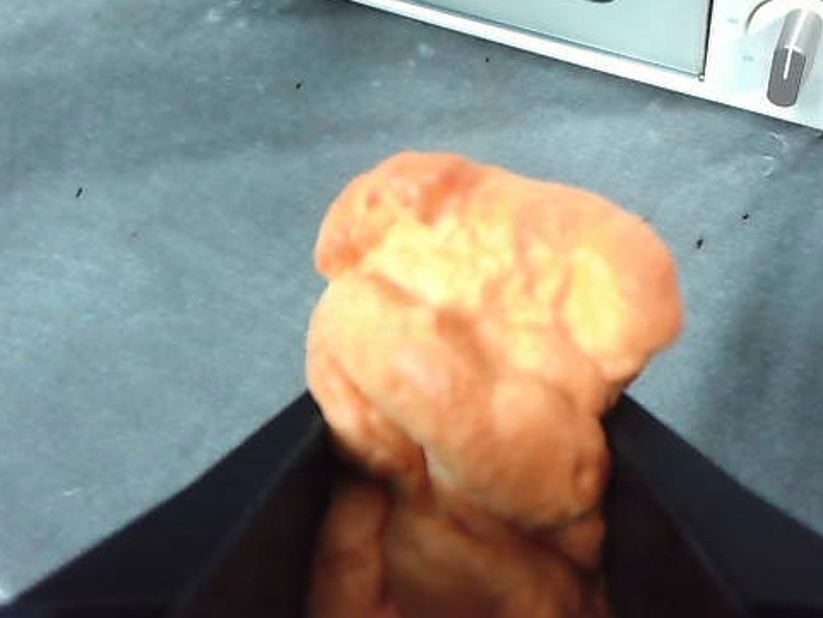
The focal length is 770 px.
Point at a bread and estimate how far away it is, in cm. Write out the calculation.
Position in the image: (488, 324)
Edge pixels: (308, 387), (625, 387)
Apparent span = 625 − 308 = 317 px
Actual span ≈ 4.2 cm
Depth = focal length × actual span / apparent span = 770 × 4.2 / 317 = 10.2 cm
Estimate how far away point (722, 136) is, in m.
0.336
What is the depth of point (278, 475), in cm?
8.9
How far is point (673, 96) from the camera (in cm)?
35.0
